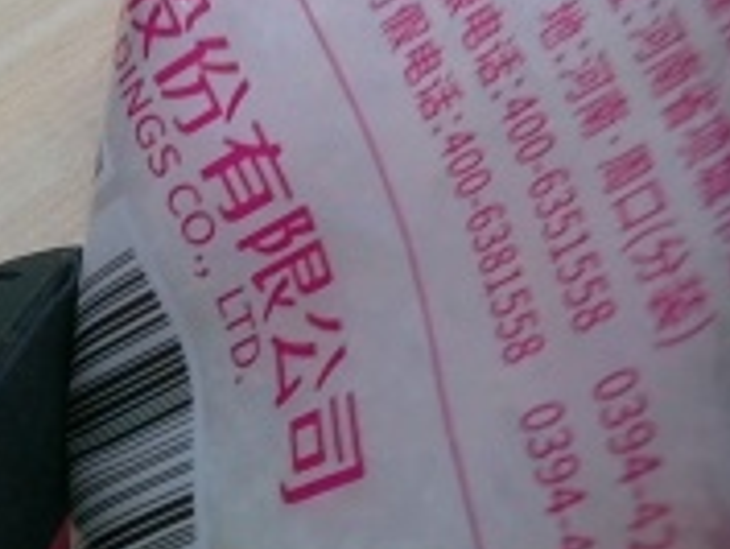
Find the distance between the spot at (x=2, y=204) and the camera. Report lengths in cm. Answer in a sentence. The camera is 12.5 centimeters from the spot at (x=2, y=204).
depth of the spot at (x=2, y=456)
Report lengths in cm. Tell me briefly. 7.1 centimeters or so.
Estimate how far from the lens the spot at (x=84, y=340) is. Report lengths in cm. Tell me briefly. About 8.5 centimeters from the camera.
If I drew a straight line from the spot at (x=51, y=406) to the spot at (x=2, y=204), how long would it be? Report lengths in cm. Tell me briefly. Roughly 5.5 centimeters.
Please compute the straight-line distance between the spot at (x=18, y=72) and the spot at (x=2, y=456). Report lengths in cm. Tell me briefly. 8.5 centimeters
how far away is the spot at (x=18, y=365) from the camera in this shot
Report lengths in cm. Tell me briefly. 7.6 centimeters, roughly.
